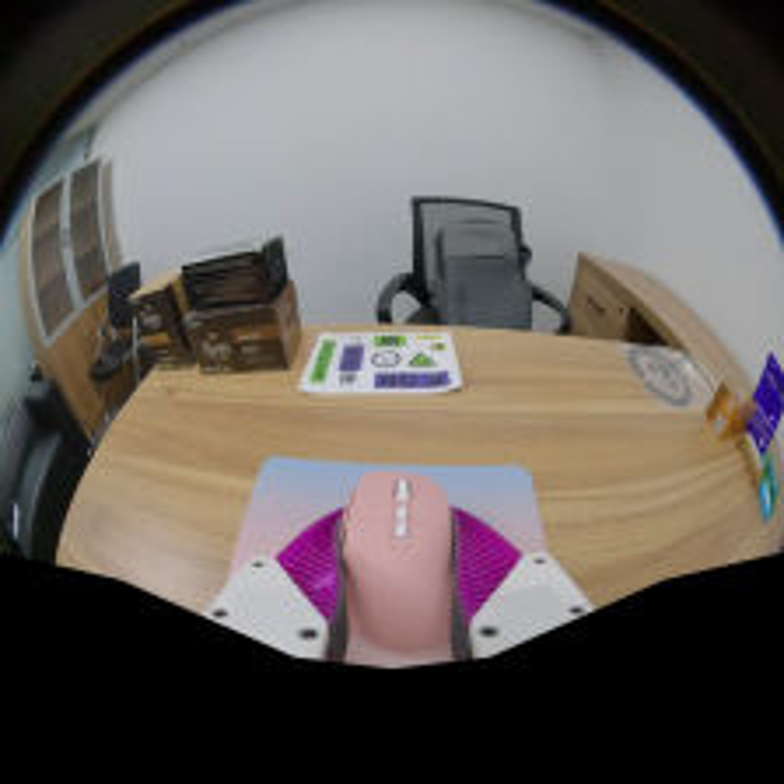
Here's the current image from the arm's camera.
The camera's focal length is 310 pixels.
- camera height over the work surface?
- 24.1cm
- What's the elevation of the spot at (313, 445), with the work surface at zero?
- 0.0cm
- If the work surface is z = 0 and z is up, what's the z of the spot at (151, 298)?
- 13.6cm
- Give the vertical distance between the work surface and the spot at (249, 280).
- 13.3cm
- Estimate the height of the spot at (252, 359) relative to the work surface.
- 2.1cm
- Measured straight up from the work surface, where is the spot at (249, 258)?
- 16.0cm
